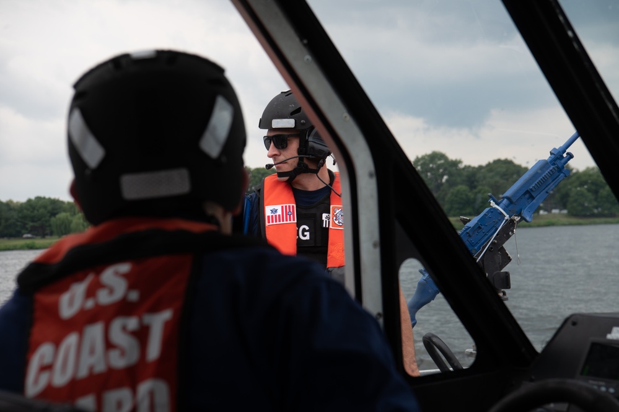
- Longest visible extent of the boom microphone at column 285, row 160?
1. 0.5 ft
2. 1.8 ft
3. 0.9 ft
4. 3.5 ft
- 1
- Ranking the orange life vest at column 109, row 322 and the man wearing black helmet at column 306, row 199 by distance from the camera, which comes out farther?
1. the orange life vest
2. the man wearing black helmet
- 2
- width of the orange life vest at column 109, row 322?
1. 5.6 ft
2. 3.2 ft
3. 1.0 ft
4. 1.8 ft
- 3
